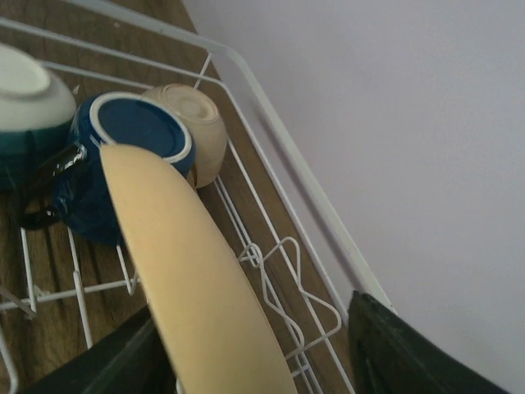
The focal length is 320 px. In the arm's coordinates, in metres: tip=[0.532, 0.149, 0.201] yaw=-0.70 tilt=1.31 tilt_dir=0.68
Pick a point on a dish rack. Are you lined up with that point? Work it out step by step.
Dish rack: pixel (252, 256)
Spot straight below the gripper: below the picture
Gap right in the picture ≈ 0.100 m
Gap up in the picture ≈ 0.160 m
Picture right, in the arm's axes = (cos(yaw), sin(yaw)) = (cos(-0.70), sin(-0.70)) = (0.765, -0.644)
Picture up, in the arm's axes = (-sin(yaw), cos(yaw)) = (0.644, 0.765)
Move = gap right * picture right + gap up * picture up = 0.100 * (0.765, -0.644) + 0.160 * (0.644, 0.765) = (0.180, 0.058) m
Goal = tip + move = (0.532, 0.149) + (0.180, 0.058) = (0.712, 0.207) m
Length of the move = sqrt(0.180^2 + 0.058^2) = 0.189 m
Lined up (within 0.02 m)? 0.189 >= 0.02, so no
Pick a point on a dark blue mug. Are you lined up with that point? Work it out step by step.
Dark blue mug: pixel (116, 116)
Spot straight below the gripper: below the picture
Gap right in the picture ≈ -0.073 m
Gap up in the picture ≈ 0.147 m
Picture right, in the arm's axes = (cos(yaw), sin(yaw)) = (cos(-0.70), sin(-0.70)) = (0.765, -0.644)
Picture up, in the arm's axes = (-sin(yaw), cos(yaw)) = (0.644, 0.765)
Move = gap right * picture right + gap up * picture up = -0.073 * (0.765, -0.644) + 0.147 * (0.644, 0.765) = (0.039, 0.159) m
Goal = tip + move = (0.532, 0.149) + (0.039, 0.159) = (0.571, 0.308) m
Length of the move = sqrt(0.039^2 + 0.159^2) = 0.164 m
Lined up (within 0.02 m)? 0.164 >= 0.02, so no
